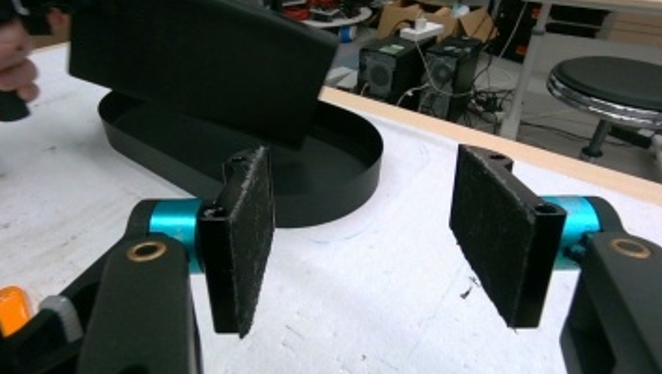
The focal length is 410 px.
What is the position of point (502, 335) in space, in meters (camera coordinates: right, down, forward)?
(0.095, 0.083, 0.222)

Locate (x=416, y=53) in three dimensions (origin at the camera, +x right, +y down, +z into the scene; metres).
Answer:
(0.342, -0.537, 1.650)

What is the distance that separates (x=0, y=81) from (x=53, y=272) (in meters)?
0.144

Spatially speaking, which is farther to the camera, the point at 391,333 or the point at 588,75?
the point at 588,75

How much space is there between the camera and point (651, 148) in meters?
1.652

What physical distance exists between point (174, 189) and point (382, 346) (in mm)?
207

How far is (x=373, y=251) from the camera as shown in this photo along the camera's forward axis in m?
0.274

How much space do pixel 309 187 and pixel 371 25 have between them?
10.142 feet

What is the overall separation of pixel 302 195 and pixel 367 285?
0.242ft

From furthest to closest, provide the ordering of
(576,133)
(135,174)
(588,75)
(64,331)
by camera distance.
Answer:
(576,133) → (588,75) → (135,174) → (64,331)

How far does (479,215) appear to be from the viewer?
103 mm

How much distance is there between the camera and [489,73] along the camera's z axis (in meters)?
2.389

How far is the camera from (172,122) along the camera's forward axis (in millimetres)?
420

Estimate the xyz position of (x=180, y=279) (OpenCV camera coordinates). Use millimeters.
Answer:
(-24, 15, 64)

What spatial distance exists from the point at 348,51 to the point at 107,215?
8.402 ft

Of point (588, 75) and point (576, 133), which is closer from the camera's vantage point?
point (588, 75)

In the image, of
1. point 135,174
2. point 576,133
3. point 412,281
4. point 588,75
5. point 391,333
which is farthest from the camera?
point 576,133

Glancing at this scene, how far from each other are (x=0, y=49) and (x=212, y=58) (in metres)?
0.131

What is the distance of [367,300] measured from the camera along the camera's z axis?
24.0 centimetres

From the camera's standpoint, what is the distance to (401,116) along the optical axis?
48.2 cm

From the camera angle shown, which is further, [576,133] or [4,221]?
[576,133]

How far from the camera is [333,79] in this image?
1.851 meters

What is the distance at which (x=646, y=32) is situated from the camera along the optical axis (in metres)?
1.605
